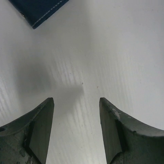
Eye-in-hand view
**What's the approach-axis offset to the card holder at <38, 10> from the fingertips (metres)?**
0.055 metres from the fingertips.

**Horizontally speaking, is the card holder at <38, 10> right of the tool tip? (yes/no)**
no

